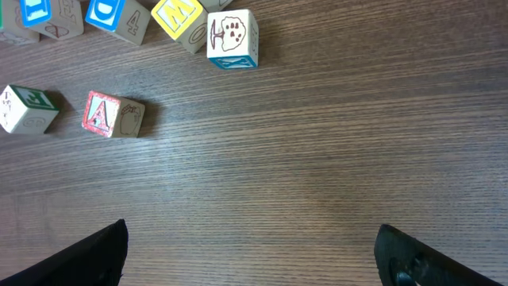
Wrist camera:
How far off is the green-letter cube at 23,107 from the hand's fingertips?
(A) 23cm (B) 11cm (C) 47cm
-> A
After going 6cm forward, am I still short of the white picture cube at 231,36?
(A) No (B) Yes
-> B
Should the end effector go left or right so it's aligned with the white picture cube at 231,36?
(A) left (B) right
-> A
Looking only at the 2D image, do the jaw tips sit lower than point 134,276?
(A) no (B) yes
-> A
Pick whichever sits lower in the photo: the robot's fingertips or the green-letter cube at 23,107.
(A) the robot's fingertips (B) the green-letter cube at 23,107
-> A
